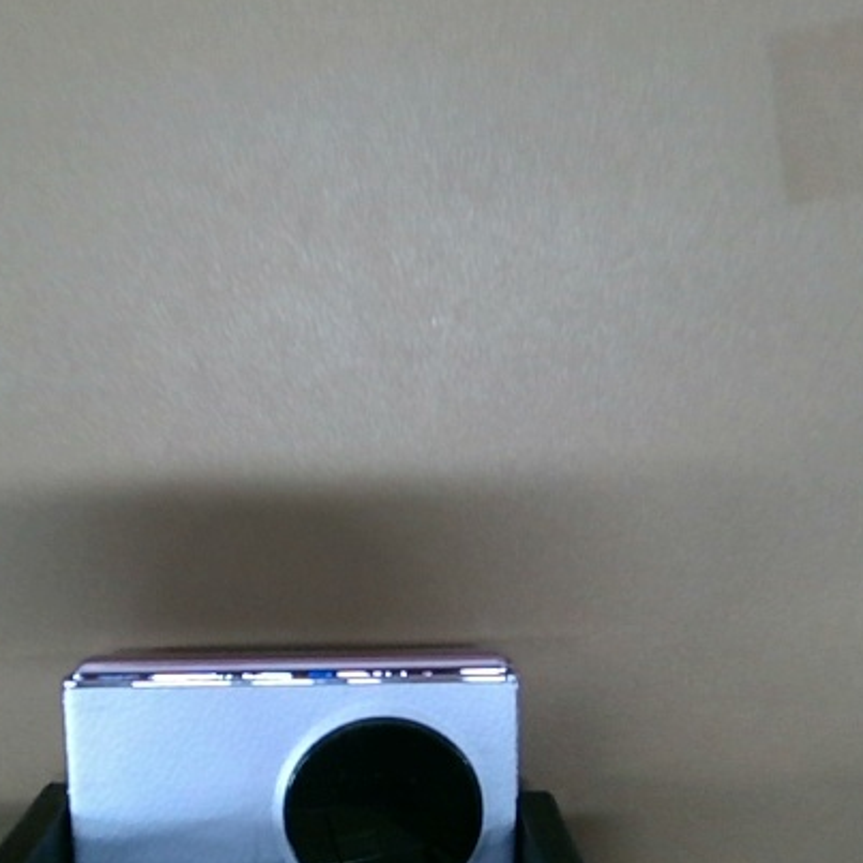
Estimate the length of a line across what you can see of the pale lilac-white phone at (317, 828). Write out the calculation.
Real size: about 7.3 cm
Opposite edges: (73, 828), (512, 828)
Apparent size = 512 - 73 = 439 px
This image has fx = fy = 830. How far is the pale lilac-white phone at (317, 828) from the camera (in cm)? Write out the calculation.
Distance = focal length * real size / apparent size = 830 * 7.3 / 439 = 13.8 cm
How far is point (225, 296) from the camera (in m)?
0.143
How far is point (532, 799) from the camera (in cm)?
14.4
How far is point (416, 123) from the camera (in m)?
0.140
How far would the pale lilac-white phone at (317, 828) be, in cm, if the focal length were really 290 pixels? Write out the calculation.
Distance = focal length * real size / apparent size = 290 * 7.3 / 439 = 4.8 cm
